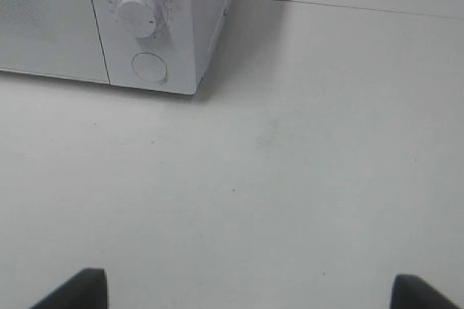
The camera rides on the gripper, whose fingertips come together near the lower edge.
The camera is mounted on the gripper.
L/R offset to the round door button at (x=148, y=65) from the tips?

0.097 metres to the left

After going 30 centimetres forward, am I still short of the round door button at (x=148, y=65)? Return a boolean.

True

